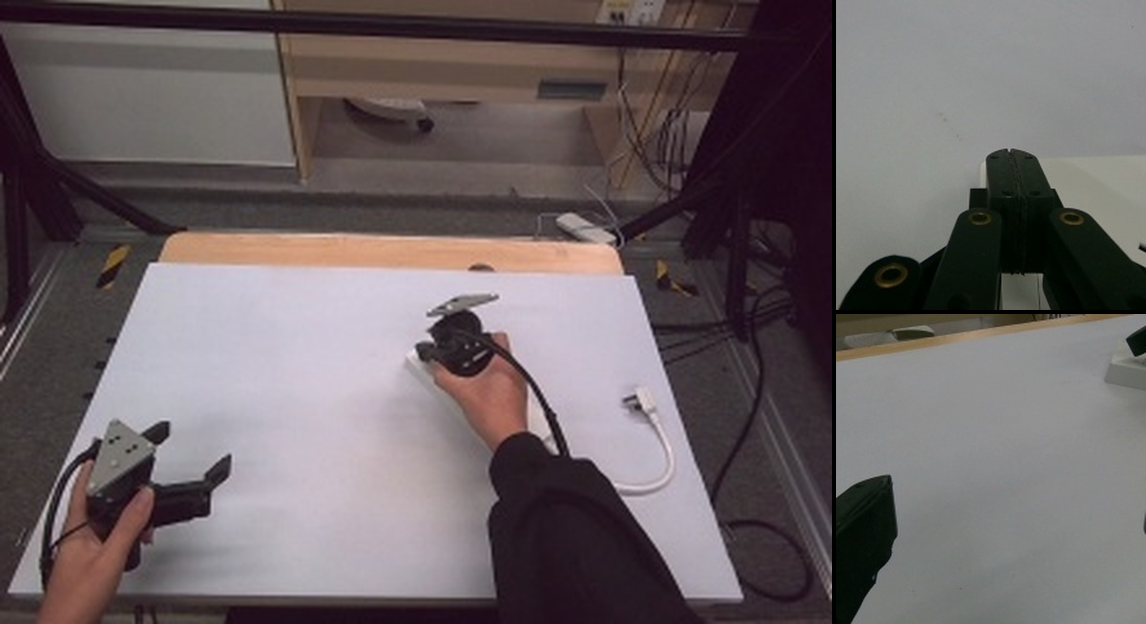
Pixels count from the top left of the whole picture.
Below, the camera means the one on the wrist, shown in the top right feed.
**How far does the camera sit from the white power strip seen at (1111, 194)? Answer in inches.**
4.6 in

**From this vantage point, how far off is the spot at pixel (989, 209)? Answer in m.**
0.072 m

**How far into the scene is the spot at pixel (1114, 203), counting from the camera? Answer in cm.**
11.5 cm

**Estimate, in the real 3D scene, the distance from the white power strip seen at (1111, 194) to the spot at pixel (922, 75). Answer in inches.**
5.5 in

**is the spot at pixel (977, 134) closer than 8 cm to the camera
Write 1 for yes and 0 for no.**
0

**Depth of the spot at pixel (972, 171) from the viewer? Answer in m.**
0.153 m

